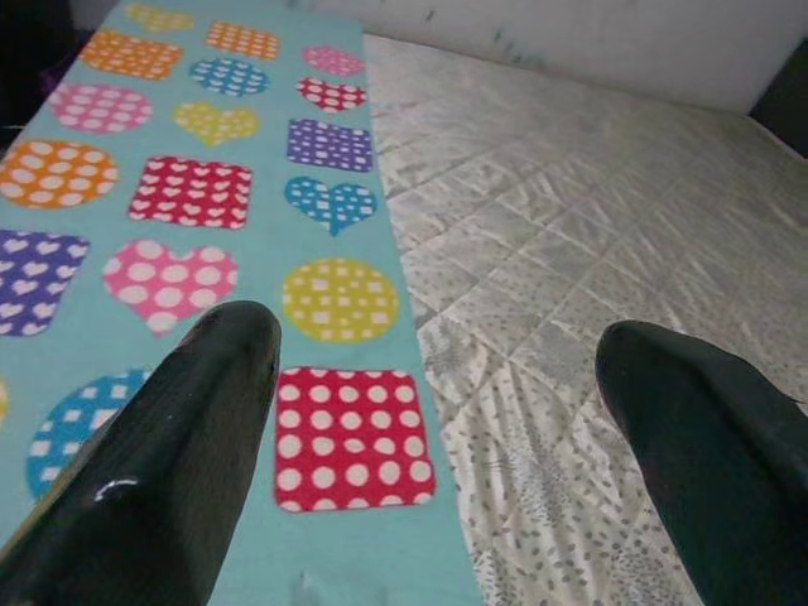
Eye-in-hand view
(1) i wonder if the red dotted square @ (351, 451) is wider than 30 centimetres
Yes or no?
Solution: no
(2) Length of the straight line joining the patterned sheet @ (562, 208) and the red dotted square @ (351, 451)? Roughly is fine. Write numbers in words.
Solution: fifty-eight centimetres
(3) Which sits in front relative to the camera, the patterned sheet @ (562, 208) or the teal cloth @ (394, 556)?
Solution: the teal cloth
